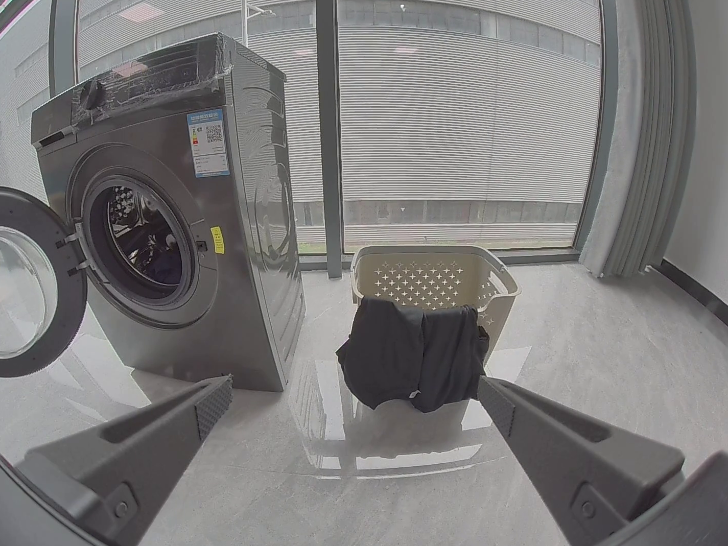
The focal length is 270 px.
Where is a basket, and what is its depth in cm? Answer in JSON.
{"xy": [436, 279], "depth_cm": 75.8}
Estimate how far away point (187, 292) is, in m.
0.53
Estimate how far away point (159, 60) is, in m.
0.33
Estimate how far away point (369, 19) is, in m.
0.88
